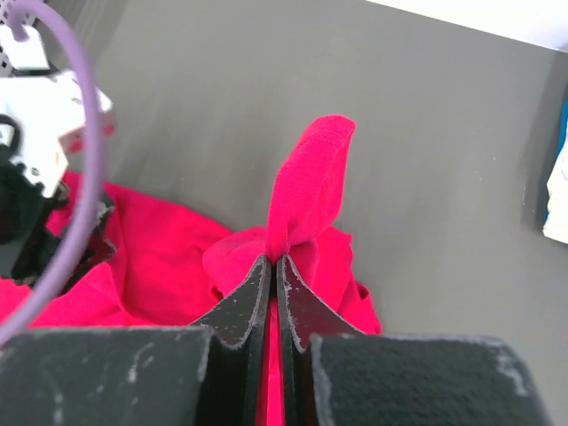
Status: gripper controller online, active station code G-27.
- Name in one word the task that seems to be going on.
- Folding
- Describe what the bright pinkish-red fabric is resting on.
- The fabric is lying on a plain grey surface.
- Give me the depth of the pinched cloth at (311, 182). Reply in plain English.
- Maybe 15.2 cm.
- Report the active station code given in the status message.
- G-27
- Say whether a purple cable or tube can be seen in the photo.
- Yes, on the left.
